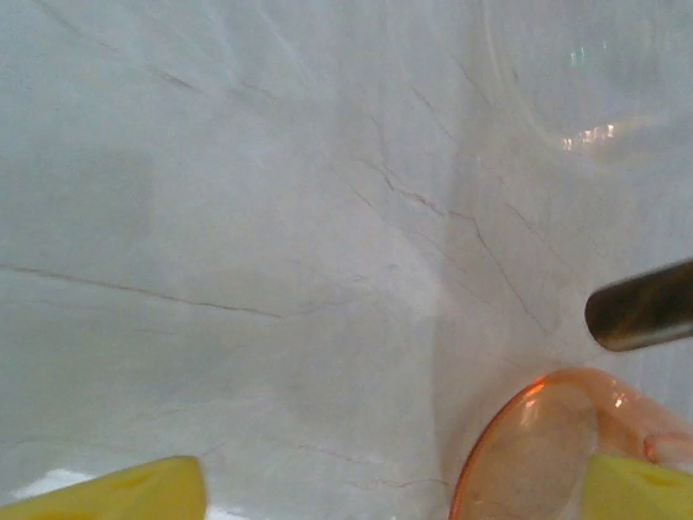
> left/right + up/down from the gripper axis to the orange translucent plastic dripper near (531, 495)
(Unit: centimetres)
Shift 6.0 cm to the right and 9.1 cm down.
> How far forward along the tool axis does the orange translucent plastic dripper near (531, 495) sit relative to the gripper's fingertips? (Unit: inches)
About 3.0 in, forward only.
